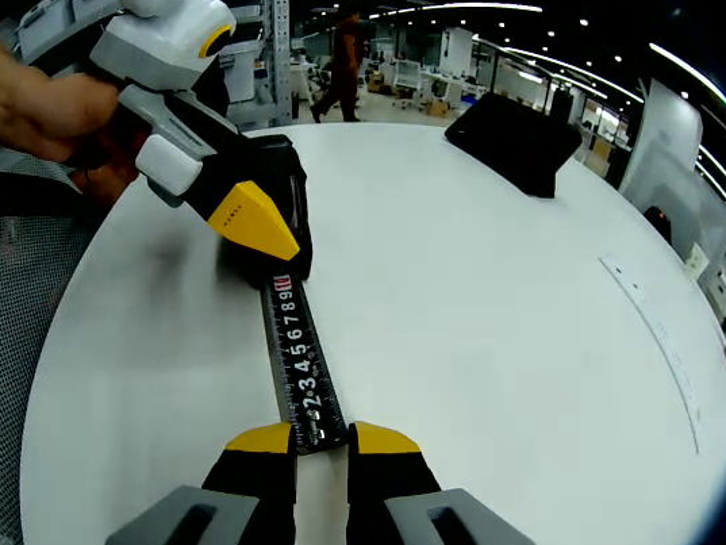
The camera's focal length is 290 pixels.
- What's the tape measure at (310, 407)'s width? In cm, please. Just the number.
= 2.5
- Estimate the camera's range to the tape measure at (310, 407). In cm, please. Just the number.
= 11.6
